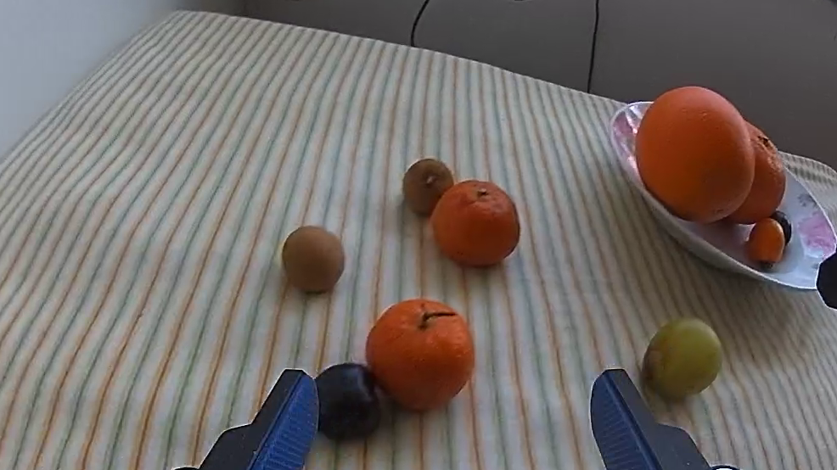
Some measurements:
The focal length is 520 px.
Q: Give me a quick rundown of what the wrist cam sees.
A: Several loose fruits are spread out in front of the gripper, including two orange citrus fruits, two small brown ones, a dark round one and a green one. A shallow dish at the right holds a large orange fruit, another orange one behind it, and a couple of smaller items. The two gripper fingers show at the bottom edge.
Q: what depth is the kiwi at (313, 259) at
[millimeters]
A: About 194 millimetres
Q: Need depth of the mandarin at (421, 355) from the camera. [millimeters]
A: About 162 millimetres
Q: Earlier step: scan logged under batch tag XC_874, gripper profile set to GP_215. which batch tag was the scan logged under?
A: The scan was logged under batch tag XC_874.
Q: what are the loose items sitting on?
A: A striped cloth
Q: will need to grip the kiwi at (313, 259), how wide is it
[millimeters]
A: About 25 millimetres
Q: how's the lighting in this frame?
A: Dim and soft, a bit shadowy
